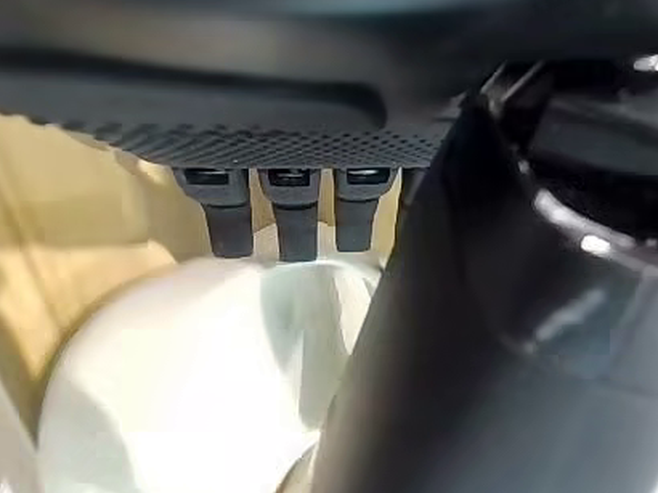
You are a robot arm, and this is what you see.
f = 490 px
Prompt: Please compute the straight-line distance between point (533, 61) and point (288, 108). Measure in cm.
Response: about 3.3 cm

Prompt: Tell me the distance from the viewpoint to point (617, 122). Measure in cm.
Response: about 5.8 cm

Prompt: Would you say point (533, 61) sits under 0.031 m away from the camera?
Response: no

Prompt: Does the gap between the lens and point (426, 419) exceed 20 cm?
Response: no

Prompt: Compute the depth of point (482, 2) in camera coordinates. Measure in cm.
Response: about 5.0 cm

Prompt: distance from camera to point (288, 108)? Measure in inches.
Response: about 2.7 in

